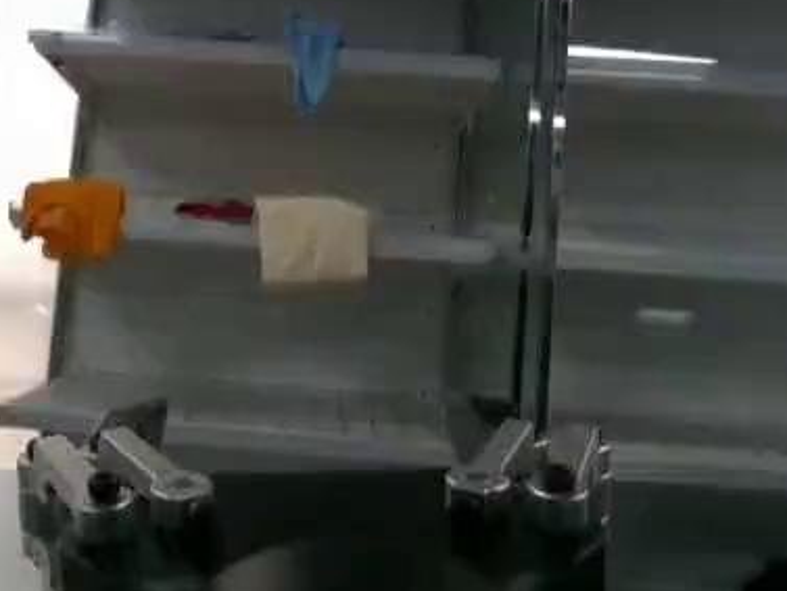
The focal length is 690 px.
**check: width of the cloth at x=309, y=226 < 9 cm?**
no

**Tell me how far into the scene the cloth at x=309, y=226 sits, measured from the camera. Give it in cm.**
about 123.8 cm

